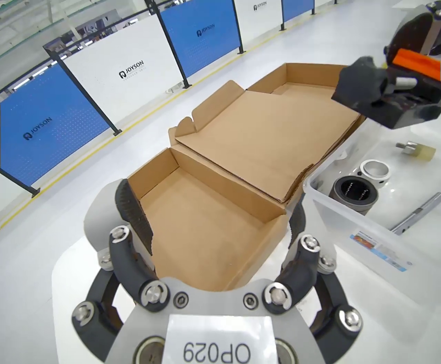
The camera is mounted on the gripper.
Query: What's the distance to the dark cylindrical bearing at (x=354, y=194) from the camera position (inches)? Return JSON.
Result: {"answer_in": 8.6}
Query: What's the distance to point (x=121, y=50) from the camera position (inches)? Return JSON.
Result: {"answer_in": 86.6}
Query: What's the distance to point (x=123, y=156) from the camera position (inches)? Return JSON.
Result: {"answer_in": 81.8}
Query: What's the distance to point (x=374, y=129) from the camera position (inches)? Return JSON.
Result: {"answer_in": 11.1}
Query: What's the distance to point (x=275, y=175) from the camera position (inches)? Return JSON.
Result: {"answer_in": 10.6}
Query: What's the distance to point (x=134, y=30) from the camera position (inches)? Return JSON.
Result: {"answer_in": 85.2}
